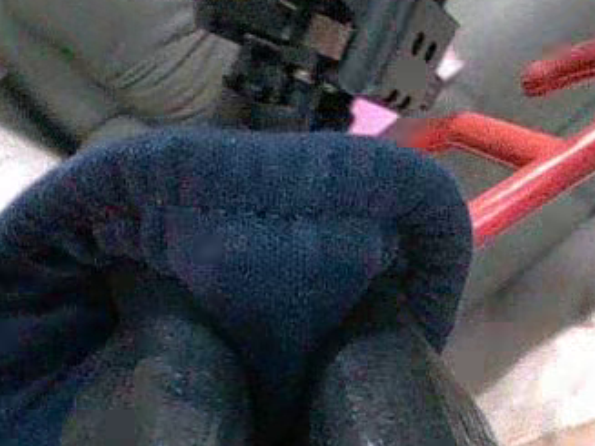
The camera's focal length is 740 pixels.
the cloth at (250, 226) depth estimate - 2.7 inches.
the spot at (377, 152) distance from viewpoint - 2.8 inches.
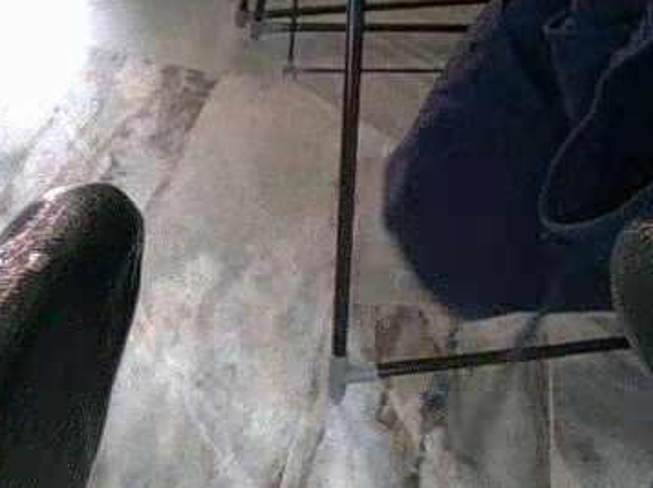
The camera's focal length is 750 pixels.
the spot at (262, 474) depth estimate - 32.6 inches.
the spot at (26, 123) distance from viewpoint - 45.3 inches.
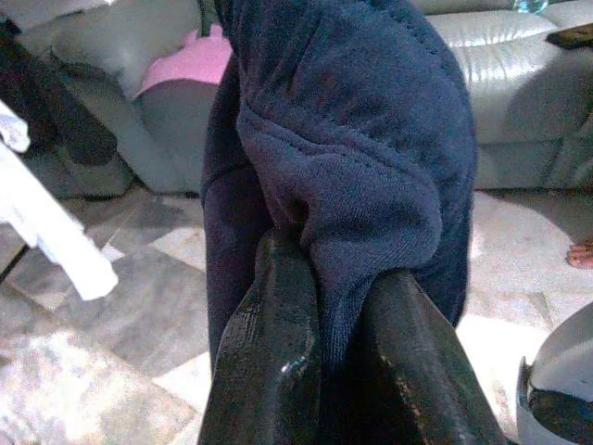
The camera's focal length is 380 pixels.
the garment at (352, 167) depth estimate - 2.9 inches.
the spot at (392, 175) distance from viewpoint - 2.9 inches.
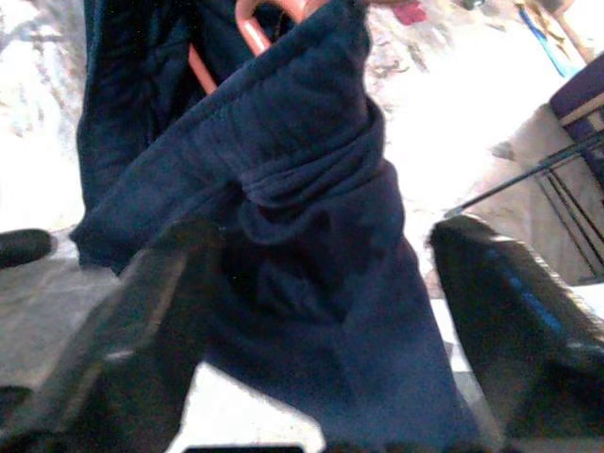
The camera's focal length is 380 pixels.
the spot at (25, 237) depth estimate - 28.5 inches.
the spot at (56, 249) distance from viewpoint - 30.2 inches.
